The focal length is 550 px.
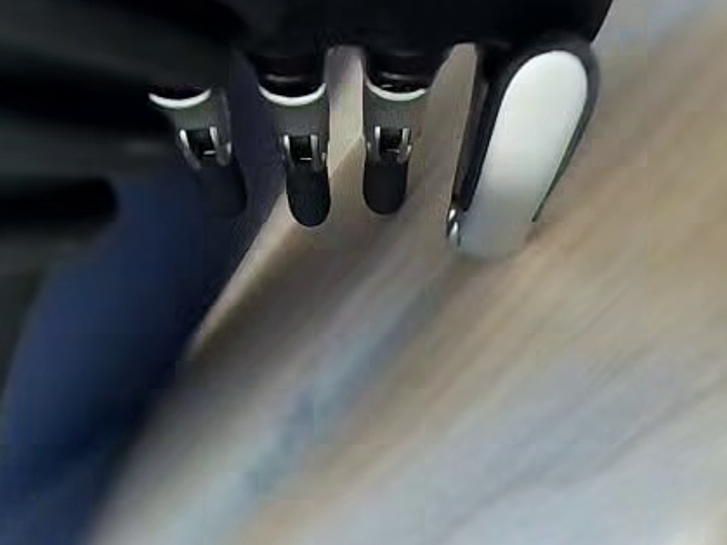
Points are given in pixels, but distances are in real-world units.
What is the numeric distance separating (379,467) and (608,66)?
111 mm

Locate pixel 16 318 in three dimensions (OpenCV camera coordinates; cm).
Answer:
(-5.5, 0.7, 8.1)

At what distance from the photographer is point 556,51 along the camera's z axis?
0.077m

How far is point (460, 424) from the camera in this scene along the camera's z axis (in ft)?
0.394

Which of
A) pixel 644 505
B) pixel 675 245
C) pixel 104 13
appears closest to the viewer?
pixel 104 13

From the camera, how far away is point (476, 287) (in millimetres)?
137

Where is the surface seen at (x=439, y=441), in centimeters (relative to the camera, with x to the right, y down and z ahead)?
(1.7, 3.7, 12.0)

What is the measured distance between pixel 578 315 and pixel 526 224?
0.025 meters

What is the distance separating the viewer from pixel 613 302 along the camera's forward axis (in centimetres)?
11.6

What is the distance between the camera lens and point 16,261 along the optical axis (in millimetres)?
70

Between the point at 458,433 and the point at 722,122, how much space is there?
81 millimetres

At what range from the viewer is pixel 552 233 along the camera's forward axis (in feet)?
0.435

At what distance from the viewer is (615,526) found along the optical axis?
95 mm

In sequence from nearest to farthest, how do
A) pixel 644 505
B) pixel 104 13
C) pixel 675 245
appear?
1. pixel 104 13
2. pixel 644 505
3. pixel 675 245

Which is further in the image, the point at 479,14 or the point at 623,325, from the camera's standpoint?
the point at 623,325

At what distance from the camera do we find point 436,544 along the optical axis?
109 mm

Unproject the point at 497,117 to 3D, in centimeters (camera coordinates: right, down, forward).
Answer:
(1.8, -2.2, 8.4)

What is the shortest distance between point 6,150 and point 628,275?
4.33 inches

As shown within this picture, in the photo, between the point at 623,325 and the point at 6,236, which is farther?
the point at 623,325

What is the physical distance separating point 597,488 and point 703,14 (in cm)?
10.8

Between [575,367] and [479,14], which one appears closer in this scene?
[479,14]

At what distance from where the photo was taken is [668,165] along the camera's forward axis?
0.411 ft
